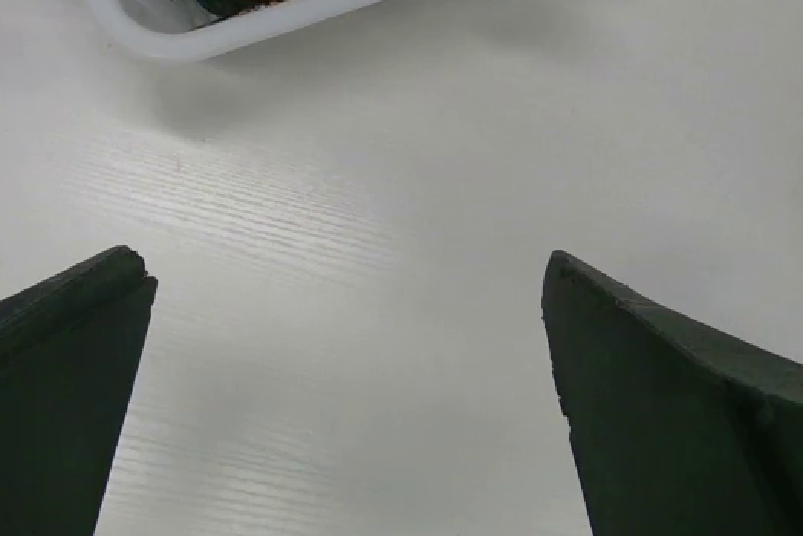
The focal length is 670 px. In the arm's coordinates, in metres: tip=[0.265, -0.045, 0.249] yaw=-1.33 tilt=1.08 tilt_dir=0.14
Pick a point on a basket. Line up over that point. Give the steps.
Basket: at (167, 42)
Spot straight below the gripper: (284, 291)
Gap right in the image: about -0.059 m
Gap up in the image: about 0.102 m
Image right, in the arm's axes = (cos(yaw), sin(yaw)) = (cos(-1.33), sin(-1.33)) = (0.238, -0.971)
Image up, in the arm's axes = (-sin(yaw), cos(yaw)) = (0.971, 0.238)
Move = gap right * image right + gap up * image up = -0.059 * (0.238, -0.971) + 0.102 * (0.971, 0.238) = (0.085, 0.082) m
Goal = tip + move = (0.265, -0.045) + (0.085, 0.082) = (0.350, 0.037) m
Length of the move = sqrt(0.085^2 + 0.082^2) = 0.118 m
Lined up to begin with (within 0.02 m)? 0.118 >= 0.02, so no
